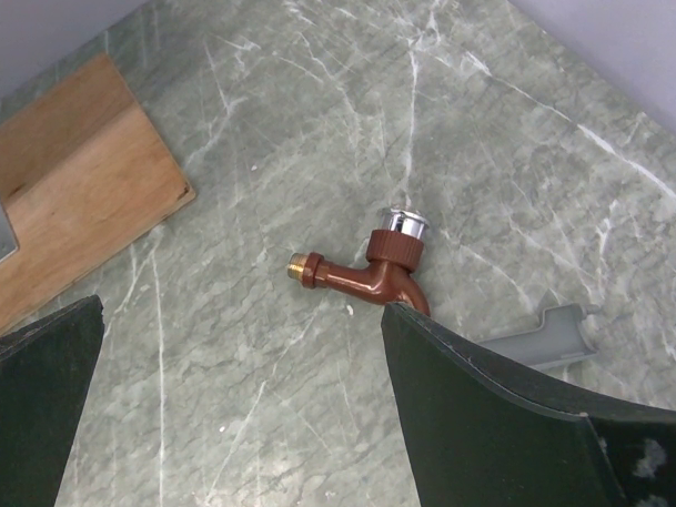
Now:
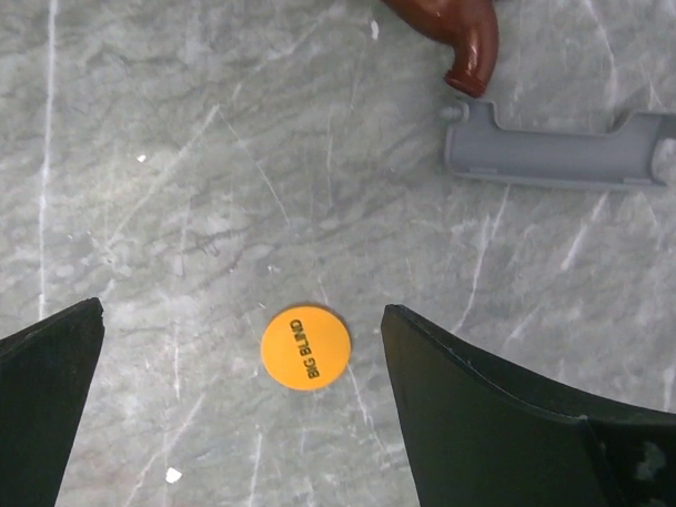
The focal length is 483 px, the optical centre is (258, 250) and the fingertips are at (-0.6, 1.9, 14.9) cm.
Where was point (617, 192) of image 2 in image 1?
[574, 366]
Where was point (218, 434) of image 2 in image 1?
out of view
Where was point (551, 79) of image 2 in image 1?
[478, 305]
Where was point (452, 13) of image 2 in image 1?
[386, 288]
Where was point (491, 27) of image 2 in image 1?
[414, 288]
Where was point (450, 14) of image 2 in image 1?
[387, 289]
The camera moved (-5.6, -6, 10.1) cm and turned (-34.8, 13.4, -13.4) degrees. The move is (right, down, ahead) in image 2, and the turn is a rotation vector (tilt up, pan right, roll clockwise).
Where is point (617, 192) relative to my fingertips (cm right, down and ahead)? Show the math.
Same point in image 1: (574, 366)
Lens distortion: small
With the camera's turn undone = (574, 366) rotated by (34.8, -13.4, 13.4) degrees = (434, 120)
Disparity in x = 434 - 617 = -183 px
Pixels from centre = 434 - 258 = 176 px
Depth = (focal length * move right - pixels from centre * move ahead) / disparity = (483 * (-5.6) - 176 * 10.1) / (-183) = (-2704.8 - 1777.6) / (-183) = -4482.4 / (-183) = 24.5 cm
Right of the camera ≈ 18.5 cm
Down from the camera ≈ -3.0 cm
From the fingertips = (right, down, depth) - fingertips = (18.5, -3.0, 24.5) - (-0.6, 1.9, 14.9) = (19.1, -4.9, 9.6) cm
Would closing now pinch that exact spot? no
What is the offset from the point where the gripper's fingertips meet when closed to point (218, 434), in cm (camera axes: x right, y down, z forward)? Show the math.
Same point in image 1: out of view, so can't triangulate
Estimated depth ≈ 27.4 cm
Right of the camera = (x - centre x) * depth / focal length = (218 - 258) * 27.4 / 483 = -2.3 cm
Down from the camera = (y - centre y) * depth / focal length = (434 - 250) * 27.4 / 483 = 10.4 cm
From the fingertips = (right, down, depth) - fingertips = (-2.3, 10.4, 27.4) - (-0.6, 1.9, 14.9) = (-1.7, 8.5, 12.5) cm
Would closing now pinch that exact spot? no
